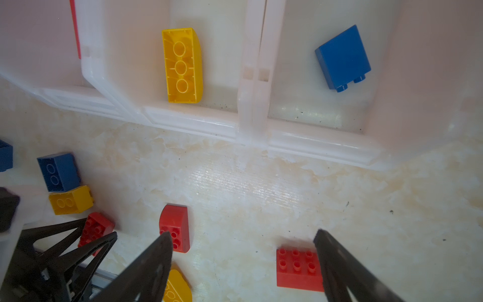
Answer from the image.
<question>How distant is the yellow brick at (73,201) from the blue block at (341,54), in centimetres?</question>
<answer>37.1 centimetres</answer>
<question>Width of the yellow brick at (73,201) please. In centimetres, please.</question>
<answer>3.2 centimetres</answer>
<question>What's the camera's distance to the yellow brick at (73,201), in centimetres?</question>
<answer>23.9 centimetres</answer>
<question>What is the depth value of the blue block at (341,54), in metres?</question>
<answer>0.147 metres</answer>
